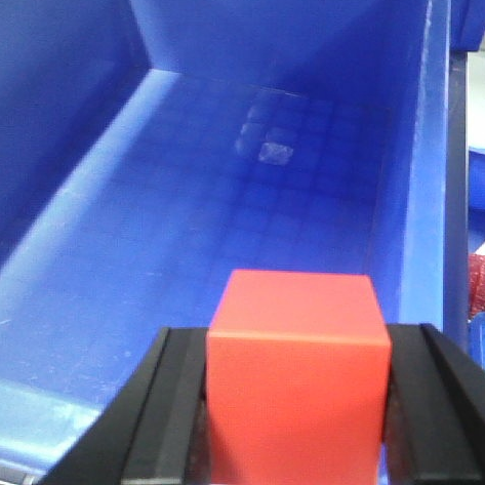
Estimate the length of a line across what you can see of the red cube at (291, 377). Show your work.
True span ≈ 3.3 cm
Edge pixels: (206, 377), (389, 377)
Span in pixels = 389 − 206 = 183 px
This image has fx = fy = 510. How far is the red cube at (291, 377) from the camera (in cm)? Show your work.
Distance from the camera = focal length × true span ÷ span in pixels = 510 × 3.3 ÷ 183 = 9.2 cm
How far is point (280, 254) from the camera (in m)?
0.43
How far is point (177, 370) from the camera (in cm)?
9.5
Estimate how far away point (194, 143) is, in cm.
52.0
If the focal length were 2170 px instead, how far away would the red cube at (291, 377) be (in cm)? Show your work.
Distance from the camera = focal length × true span ÷ span in pixels = 2170 × 3.3 ÷ 183 = 39.1 cm
